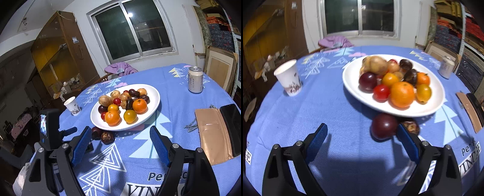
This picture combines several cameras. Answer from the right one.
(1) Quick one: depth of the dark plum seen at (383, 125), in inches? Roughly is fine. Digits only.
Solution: 5
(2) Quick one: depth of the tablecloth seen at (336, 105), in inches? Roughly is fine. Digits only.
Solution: 7
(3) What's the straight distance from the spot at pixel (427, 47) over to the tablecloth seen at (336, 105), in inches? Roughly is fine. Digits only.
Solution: 65
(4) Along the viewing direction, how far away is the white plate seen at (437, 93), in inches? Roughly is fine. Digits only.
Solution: 7
